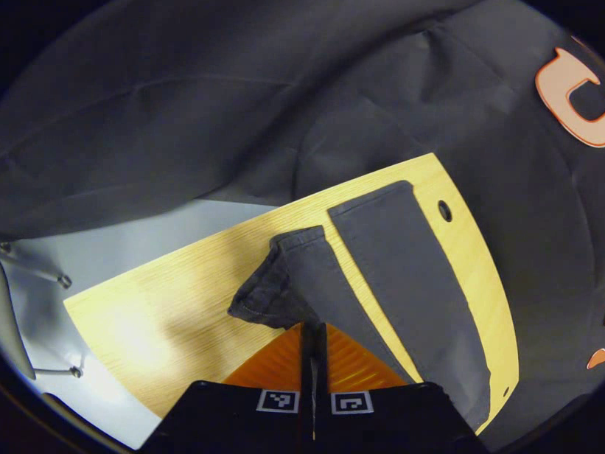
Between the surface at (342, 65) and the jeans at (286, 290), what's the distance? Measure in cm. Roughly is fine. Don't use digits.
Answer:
fifty-eight centimetres
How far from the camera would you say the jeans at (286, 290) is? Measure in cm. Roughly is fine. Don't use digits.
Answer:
twenty-four centimetres
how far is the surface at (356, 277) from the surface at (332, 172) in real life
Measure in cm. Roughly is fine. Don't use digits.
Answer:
fifty-nine centimetres
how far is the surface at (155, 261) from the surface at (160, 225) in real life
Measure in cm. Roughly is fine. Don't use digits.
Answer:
eighty-eight centimetres
